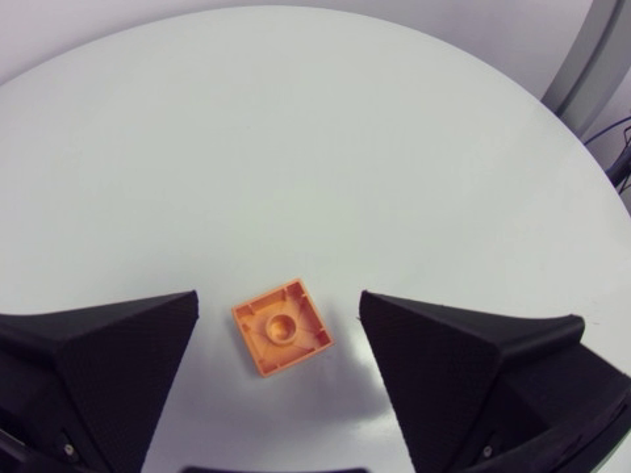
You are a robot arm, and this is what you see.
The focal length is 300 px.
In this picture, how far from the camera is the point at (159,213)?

0.155 m

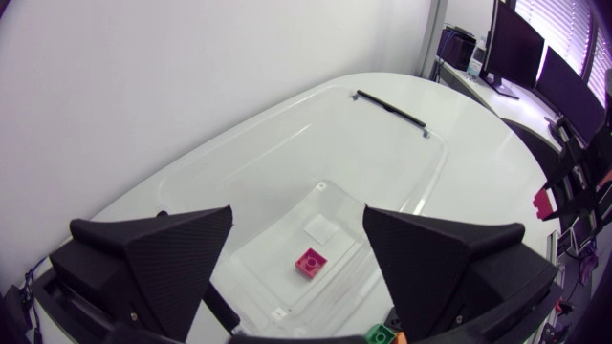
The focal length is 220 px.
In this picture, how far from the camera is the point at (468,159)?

0.447 m

